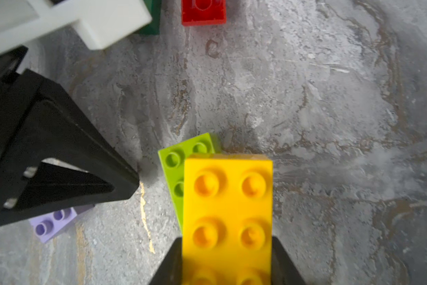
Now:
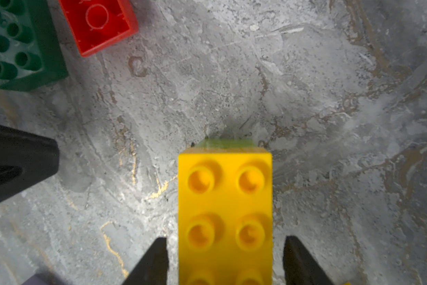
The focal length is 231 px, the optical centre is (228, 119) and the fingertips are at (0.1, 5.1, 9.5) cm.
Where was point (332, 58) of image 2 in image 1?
[363, 103]
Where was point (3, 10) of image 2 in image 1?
out of view
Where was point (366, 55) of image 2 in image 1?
[391, 112]
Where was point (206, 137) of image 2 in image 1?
[244, 123]
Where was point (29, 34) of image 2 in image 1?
out of view
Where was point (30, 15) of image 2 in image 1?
out of view
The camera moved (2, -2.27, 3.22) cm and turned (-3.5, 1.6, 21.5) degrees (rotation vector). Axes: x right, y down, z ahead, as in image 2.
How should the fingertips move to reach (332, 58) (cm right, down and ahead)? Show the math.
Same point in image 1: (363, 103)
Lens distortion: small, but non-square pixels can throw off triangulation
Depth: about 14.6 cm
Right of the camera: about 6.6 cm
Down from the camera: about -3.6 cm
Offset = (right, down, depth) - fingertips = (6.6, -3.6, 14.6) - (0.1, 5.1, 9.5) = (6.5, -8.7, 5.1) cm
Between the fingers? no
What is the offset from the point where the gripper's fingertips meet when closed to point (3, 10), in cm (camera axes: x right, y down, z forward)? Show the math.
Same point in image 1: out of view, so can't triangulate
Depth: about 13.0 cm
Right of the camera: about -12.7 cm
Down from the camera: about -5.7 cm
Offset = (right, down, depth) - fingertips = (-12.7, -5.7, 13.0) - (0.1, 5.1, 9.5) = (-12.8, -10.8, 3.5) cm
Between the fingers? no
